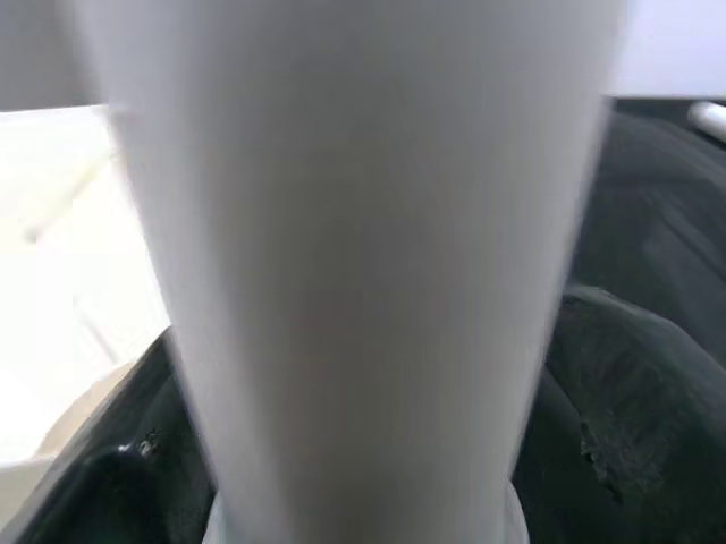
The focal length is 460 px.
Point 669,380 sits 6 centimeters from the camera.
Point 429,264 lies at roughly 5 centimeters from the camera.
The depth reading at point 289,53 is 4 centimeters.
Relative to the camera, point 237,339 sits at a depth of 6 centimeters.
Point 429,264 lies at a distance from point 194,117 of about 3 centimeters.
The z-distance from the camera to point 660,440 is 6 centimeters.
